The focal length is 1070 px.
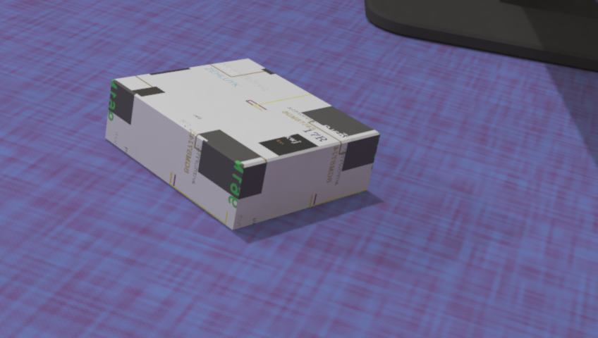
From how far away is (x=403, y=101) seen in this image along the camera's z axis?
1.765 feet

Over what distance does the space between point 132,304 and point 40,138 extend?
119 mm

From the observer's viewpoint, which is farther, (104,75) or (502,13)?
(502,13)

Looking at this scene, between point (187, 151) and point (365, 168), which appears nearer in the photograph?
point (187, 151)

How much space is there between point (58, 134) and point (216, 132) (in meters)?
0.076

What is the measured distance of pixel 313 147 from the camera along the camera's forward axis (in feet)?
1.319

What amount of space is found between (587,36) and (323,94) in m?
0.226

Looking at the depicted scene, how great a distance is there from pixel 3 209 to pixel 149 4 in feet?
0.828

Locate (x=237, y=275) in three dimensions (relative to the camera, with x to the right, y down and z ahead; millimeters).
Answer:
(-21, 36, 363)

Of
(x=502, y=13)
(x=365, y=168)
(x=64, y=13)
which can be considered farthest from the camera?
(x=502, y=13)

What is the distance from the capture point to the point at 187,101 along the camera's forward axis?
41.9cm

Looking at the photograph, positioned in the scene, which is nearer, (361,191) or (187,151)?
(187,151)

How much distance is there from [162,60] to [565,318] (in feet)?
0.807

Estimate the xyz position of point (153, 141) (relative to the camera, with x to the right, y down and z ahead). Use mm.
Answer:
(-57, -11, 414)

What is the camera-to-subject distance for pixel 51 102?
46.1cm

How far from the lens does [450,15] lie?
0.657 metres

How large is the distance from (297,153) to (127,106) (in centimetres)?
7.5

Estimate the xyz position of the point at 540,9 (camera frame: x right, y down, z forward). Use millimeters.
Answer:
(160, -106, 707)

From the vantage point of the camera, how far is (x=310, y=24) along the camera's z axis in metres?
0.623

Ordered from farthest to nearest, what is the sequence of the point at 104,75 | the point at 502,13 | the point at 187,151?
the point at 502,13
the point at 104,75
the point at 187,151

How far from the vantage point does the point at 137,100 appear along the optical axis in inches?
16.39

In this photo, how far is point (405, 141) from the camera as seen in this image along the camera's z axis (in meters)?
0.493

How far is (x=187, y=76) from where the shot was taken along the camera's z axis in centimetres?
44.3
